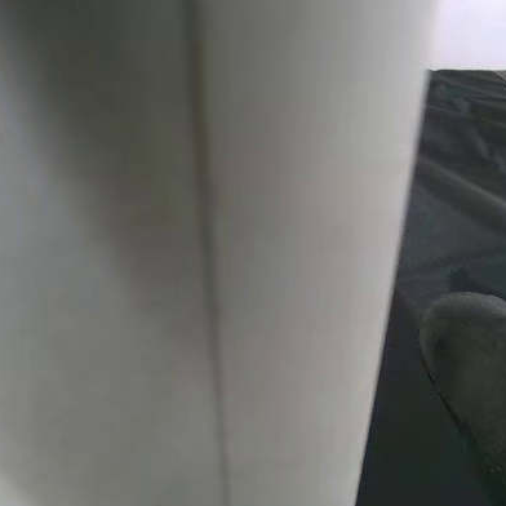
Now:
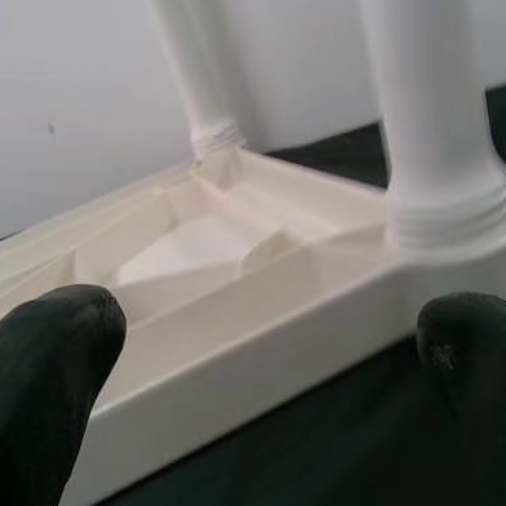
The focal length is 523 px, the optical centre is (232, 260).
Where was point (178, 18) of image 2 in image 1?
out of view
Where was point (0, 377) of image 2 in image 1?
on the gripper
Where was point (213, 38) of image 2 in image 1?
out of view
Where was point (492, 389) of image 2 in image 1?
on the gripper
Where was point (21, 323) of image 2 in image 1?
on the gripper
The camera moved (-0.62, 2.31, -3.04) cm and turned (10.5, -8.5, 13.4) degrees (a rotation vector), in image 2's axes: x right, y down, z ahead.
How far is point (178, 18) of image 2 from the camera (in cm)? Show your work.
Match in image 1: out of view, so can't triangulate
Depth ≈ 49.5 cm
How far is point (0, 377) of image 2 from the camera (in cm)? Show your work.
Match in image 1: it moves with the camera, so can't triangulate
Depth ≈ 6.3 cm
